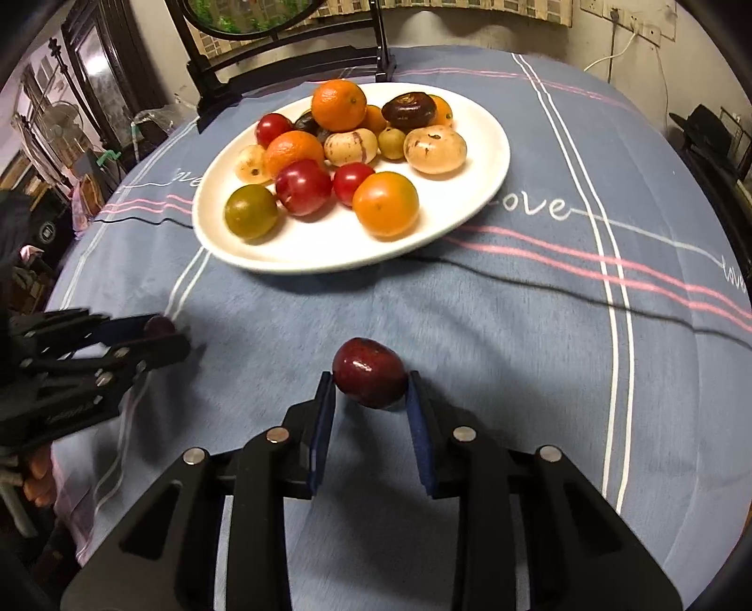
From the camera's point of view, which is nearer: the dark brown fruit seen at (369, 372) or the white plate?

The dark brown fruit

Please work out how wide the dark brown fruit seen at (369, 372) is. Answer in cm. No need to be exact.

Roughly 3 centimetres

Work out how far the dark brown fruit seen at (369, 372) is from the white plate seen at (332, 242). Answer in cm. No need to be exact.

Roughly 10 centimetres

